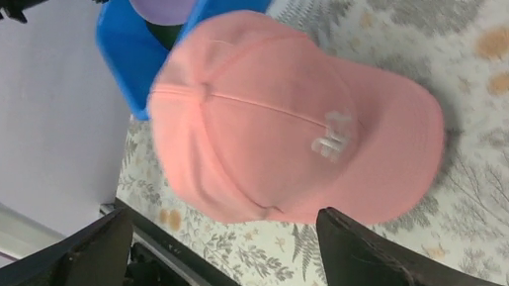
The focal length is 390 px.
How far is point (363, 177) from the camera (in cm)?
34.0
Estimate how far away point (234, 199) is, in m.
0.303
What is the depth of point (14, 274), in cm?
8.5
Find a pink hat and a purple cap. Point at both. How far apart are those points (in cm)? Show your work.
Pink hat: pixel (275, 129), depth ~ 27.2 cm
Purple cap: pixel (160, 4), depth ~ 56.9 cm
Gap across the image ~ 24.8 cm
Depth gap = 56.9 - 27.2 = 29.7 cm
Straight-line distance = sqrt(gap across the image**2 + depth gap**2) = sqrt(24.8**2 + 29.7**2) = 38.7 cm
